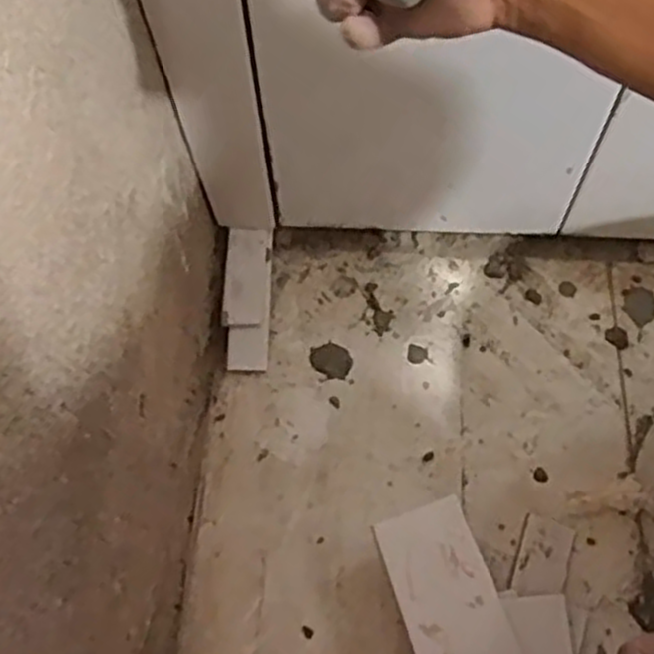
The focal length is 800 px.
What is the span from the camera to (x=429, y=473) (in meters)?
0.66

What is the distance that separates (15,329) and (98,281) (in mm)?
94

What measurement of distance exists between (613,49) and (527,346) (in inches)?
16.79

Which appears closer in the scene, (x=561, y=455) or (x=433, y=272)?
(x=561, y=455)

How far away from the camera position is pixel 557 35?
1.009 feet

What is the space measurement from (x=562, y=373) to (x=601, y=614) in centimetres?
19.3

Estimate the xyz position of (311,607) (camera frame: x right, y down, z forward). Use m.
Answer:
(-0.009, 0.205, 0.623)

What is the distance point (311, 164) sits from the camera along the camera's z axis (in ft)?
2.13

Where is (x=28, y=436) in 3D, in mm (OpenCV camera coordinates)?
(-135, 49, 398)

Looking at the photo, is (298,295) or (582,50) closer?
(582,50)

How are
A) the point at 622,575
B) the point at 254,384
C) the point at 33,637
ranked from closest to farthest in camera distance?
the point at 33,637 → the point at 622,575 → the point at 254,384

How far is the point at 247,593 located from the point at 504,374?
26.8 cm

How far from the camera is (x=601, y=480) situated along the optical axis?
649 mm

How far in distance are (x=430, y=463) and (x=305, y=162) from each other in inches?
10.39

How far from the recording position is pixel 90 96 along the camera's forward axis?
441mm

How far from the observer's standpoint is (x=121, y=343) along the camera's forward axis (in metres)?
0.51

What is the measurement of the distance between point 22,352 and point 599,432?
0.47 meters

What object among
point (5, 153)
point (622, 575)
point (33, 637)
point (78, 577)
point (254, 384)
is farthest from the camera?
point (254, 384)

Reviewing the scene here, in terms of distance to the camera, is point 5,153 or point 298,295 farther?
point 298,295

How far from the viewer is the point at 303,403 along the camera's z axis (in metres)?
0.69

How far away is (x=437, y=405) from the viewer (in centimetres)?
68.0

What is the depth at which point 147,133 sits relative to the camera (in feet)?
1.75

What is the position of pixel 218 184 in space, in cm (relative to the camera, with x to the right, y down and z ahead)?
(-8.8, -11.9, 67.8)
